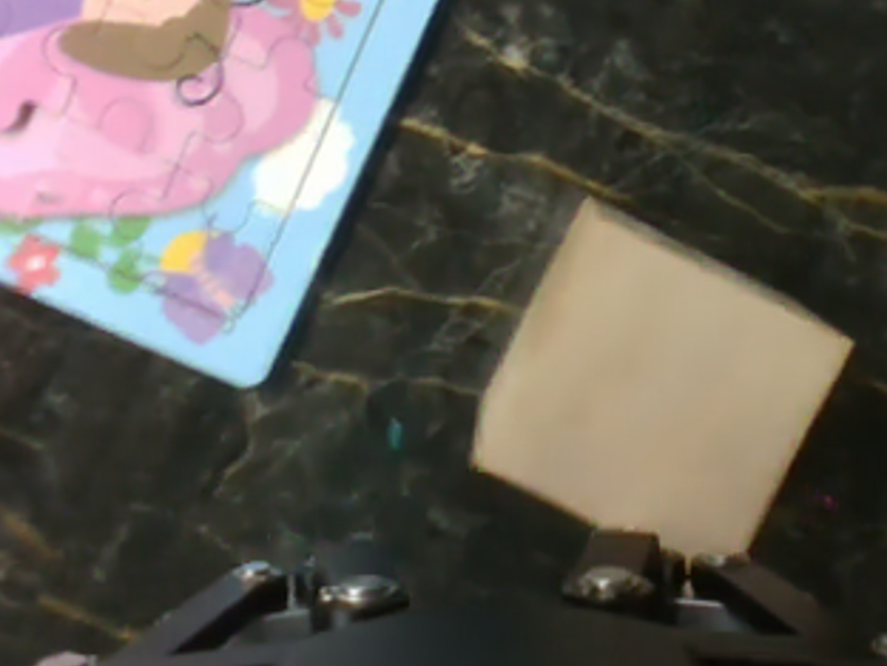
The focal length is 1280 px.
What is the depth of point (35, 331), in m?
0.330
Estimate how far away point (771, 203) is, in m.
0.326
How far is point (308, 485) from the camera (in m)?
0.332
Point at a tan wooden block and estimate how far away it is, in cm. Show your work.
Location: (666, 371)
Opposite edges: (592, 522), (721, 264)
Size in the image = √((721 - 592)² + (522 - 264)²) = 288 px
Physical size ≈ 6.0 cm
Depth = focal length · physical size / size in the image = 1280 · 6.0 / 288 = 26.7 cm
